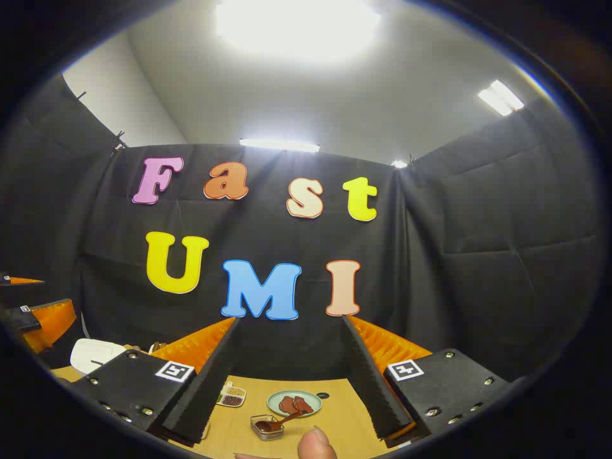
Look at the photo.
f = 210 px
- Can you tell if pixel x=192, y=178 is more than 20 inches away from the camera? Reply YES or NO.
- YES
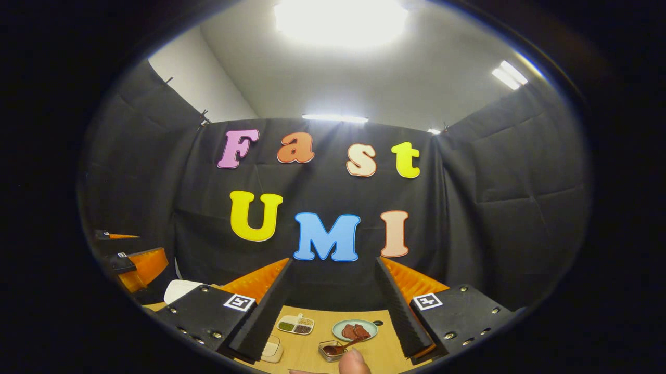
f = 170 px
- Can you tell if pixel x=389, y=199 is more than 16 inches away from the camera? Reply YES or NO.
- YES
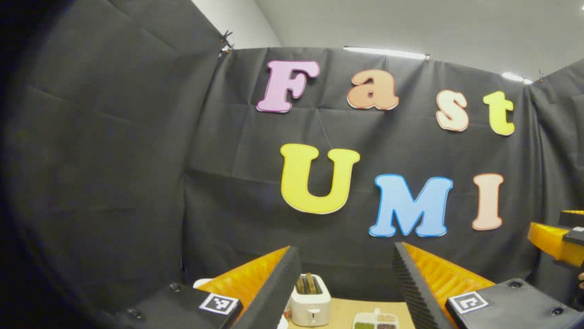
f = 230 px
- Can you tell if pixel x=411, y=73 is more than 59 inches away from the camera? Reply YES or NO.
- NO
